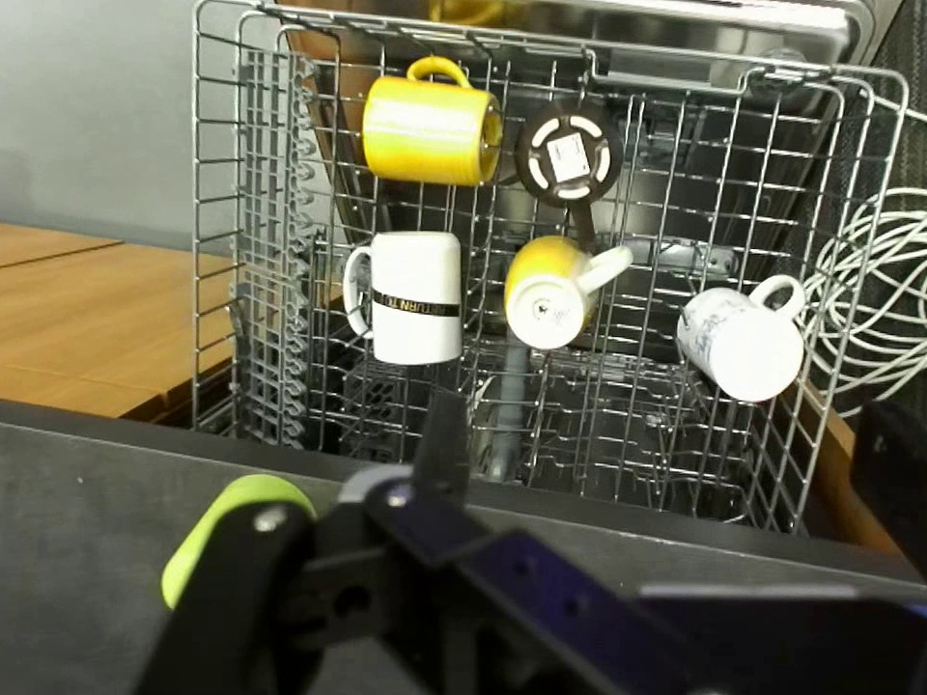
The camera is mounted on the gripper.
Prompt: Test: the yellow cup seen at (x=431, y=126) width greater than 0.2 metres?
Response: Nope.

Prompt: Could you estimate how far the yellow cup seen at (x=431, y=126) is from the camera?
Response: Around 59.5 centimetres.

